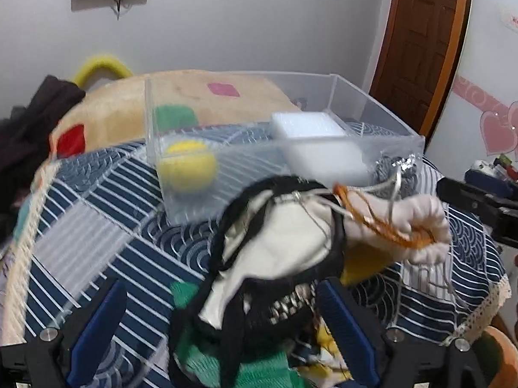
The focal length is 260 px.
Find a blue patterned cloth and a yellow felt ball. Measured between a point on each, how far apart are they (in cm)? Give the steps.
Blue patterned cloth: pixel (101, 225), depth ~ 21.1 cm
Yellow felt ball: pixel (187, 167), depth ~ 17.3 cm
Offset in the image plane ~ 9.1 cm
Depth offset = 21.1 - 17.3 = 3.8 cm
Distance = sqrt(offset in the image plane**2 + depth offset**2) = sqrt(9.1**2 + 3.8**2) = 9.9 cm
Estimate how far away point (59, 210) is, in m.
0.217
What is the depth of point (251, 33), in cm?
139.3
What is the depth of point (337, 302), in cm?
8.8
